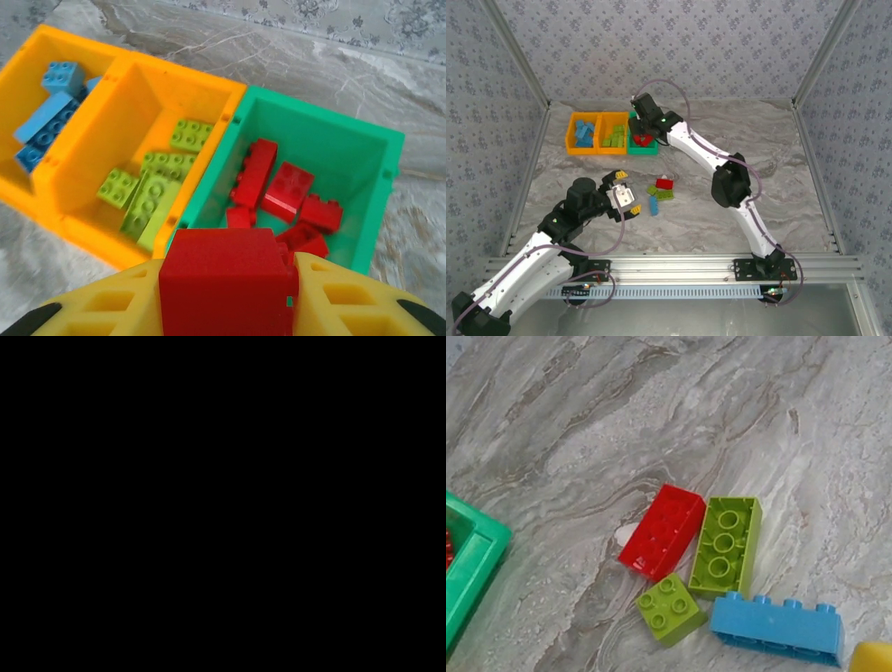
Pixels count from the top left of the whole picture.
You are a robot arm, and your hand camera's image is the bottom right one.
1. Please estimate how far point [791, 416] lies from the loose red brick at pixel [662, 532]. No need to be exact. Tell me briefly.
About 0.13 m, straight-line.
2. How much distance separates the camera from point [554, 670]? No need to be exact. Tell me briefly.
Around 0.30 m.
3. Nearer to camera: the long blue brick at pixel [778, 625], or the long lime brick at pixel [726, 545]? Tell me briefly.
the long blue brick
4. What's the camera depth reading for the small lime brick at pixel [671, 607]? No need to be exact. Tell me briefly.
0.26 m or so.
5. At what distance from the camera does point [752, 407] appear? No need to be exact. Tell me briefly.
It's roughly 0.35 m from the lens.
6. Along the viewing direction, how far away is the loose red brick at pixel [662, 532]? No need to be exact. Tell me briefly.
The depth is 0.30 m.
7. camera to point [873, 585] distance pls
No need to be exact. Tell me briefly.
Maybe 0.25 m.
